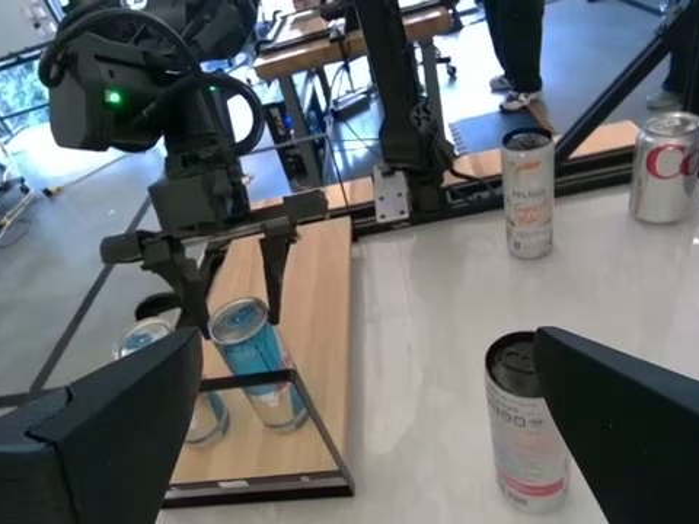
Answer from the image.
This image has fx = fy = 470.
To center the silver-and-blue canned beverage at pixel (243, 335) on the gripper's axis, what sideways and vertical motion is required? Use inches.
Move 2.9 in to the left and 4.8 in down.

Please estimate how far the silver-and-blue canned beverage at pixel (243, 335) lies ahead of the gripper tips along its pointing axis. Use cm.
I'd say 23.3 cm.

